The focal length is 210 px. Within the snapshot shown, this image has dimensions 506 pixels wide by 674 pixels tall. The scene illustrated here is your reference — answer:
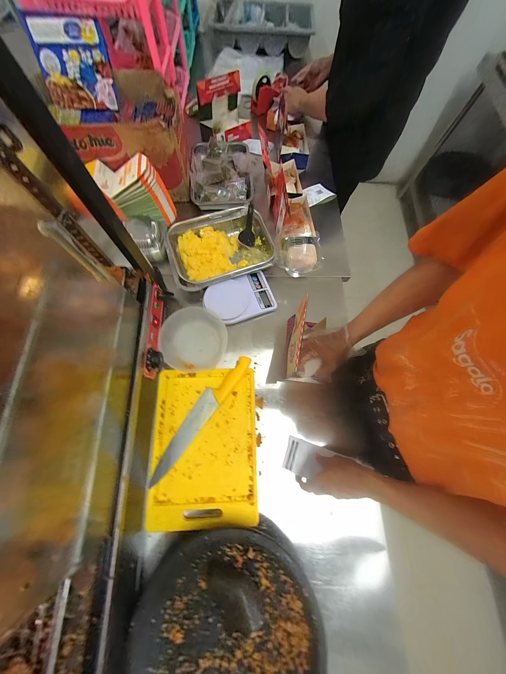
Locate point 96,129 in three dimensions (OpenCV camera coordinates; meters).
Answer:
(-0.382, -0.508, 0.520)

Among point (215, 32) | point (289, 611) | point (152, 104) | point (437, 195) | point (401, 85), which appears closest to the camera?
point (289, 611)

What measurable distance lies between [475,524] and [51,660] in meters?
0.64

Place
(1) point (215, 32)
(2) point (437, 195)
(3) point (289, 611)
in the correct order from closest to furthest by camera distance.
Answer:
1. (3) point (289, 611)
2. (1) point (215, 32)
3. (2) point (437, 195)

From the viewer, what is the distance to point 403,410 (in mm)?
312

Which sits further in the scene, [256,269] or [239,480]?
[256,269]

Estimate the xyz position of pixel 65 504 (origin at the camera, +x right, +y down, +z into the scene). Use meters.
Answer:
(-0.294, 0.263, 0.333)

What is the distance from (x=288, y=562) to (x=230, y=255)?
766 mm

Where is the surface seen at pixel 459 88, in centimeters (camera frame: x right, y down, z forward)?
(138.8, -167.2, 142.8)

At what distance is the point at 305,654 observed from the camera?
1.267 ft

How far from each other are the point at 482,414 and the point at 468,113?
7.453 ft

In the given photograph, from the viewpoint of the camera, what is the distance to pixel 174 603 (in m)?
0.41

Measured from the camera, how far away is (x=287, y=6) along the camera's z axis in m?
0.94

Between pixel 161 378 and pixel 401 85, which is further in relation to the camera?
pixel 401 85

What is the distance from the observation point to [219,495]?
0.48 meters

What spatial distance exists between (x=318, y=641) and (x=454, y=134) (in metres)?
2.59

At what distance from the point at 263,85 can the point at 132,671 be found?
1678 mm

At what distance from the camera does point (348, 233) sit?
1935 millimetres

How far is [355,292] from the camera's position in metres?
1.97

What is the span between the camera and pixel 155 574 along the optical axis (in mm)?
420

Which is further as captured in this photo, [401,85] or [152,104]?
[401,85]

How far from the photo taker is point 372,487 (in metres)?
0.40

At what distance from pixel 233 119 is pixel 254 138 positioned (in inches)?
4.15
